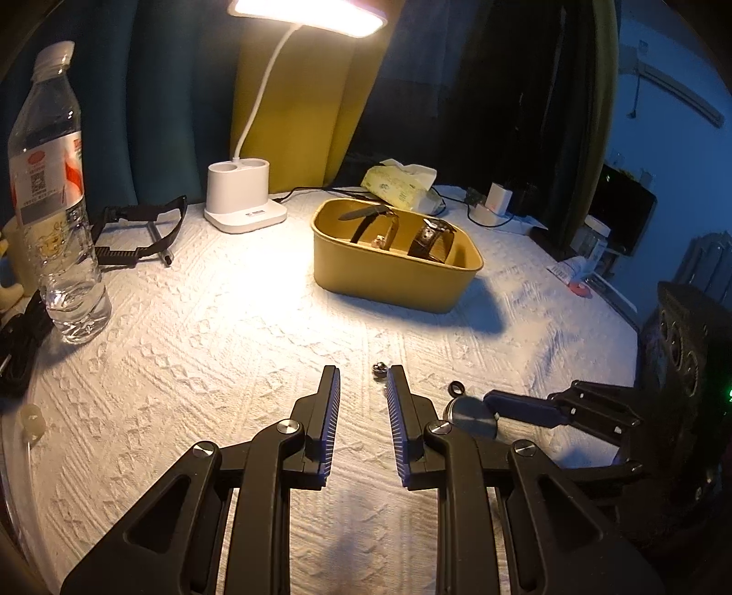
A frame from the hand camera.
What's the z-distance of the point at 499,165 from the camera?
That's 92 centimeters.
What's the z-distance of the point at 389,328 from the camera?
That's 24 centimeters.
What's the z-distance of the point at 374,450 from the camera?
That's 15 centimeters.
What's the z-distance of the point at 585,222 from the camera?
That's 45 centimeters.
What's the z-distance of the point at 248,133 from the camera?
That's 35 centimeters.
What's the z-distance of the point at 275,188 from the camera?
That's 44 centimeters.
